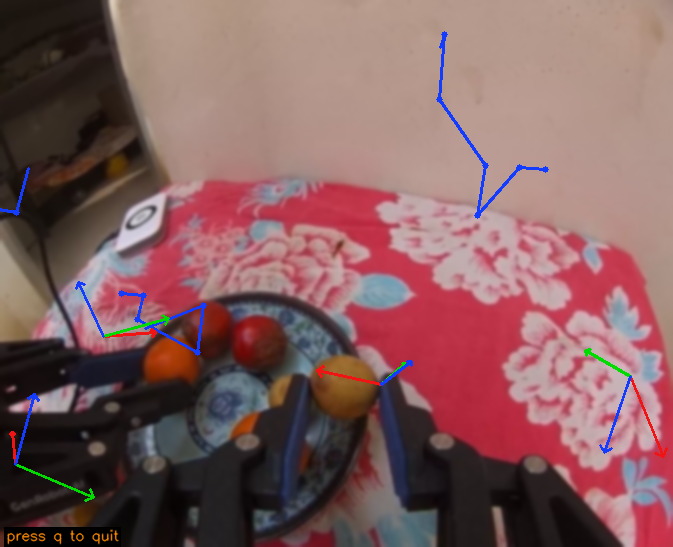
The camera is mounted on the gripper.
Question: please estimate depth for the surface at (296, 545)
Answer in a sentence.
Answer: The depth is 0.099 m.

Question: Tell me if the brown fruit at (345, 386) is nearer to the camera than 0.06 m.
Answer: no

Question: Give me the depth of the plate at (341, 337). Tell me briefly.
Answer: 0.163 m.

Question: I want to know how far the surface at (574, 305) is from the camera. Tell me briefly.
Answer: 0.175 m, roughly.

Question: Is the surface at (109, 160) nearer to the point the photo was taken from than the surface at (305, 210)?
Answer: no

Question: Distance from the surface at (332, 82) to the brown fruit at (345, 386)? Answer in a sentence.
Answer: They're about 0.238 m apart.

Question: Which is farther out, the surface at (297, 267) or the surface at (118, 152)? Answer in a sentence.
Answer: The more distant is the surface at (118, 152).

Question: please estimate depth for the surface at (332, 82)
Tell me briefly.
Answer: Approximately 0.231 m.

